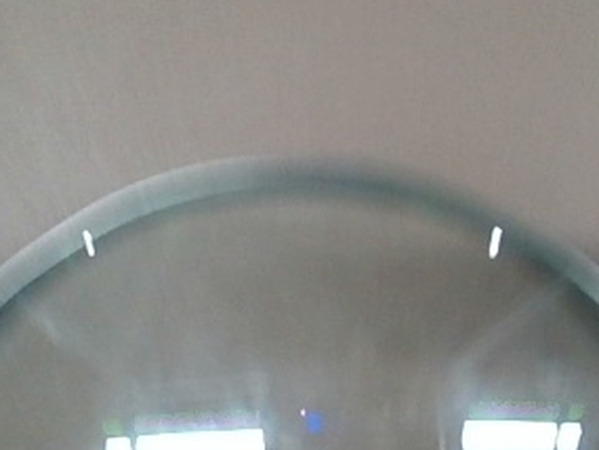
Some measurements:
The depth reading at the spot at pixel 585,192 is 22.2 centimetres.
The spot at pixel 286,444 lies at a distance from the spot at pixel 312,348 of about 2.6 centimetres.
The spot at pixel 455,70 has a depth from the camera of 22.5 centimetres.
